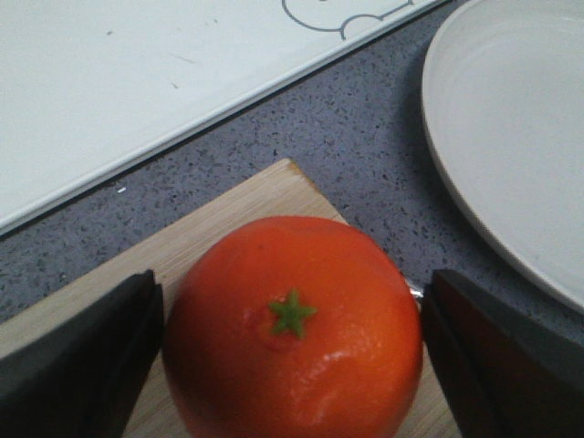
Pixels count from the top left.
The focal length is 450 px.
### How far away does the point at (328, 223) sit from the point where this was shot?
Around 12.0 centimetres.

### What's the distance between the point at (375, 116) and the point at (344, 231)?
Around 12.4 centimetres.

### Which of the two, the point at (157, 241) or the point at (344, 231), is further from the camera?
The point at (157, 241).

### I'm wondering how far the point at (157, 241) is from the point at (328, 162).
Around 8.6 centimetres.

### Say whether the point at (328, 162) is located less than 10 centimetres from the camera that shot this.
No.

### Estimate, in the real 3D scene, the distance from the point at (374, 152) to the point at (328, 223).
Around 10.3 centimetres.

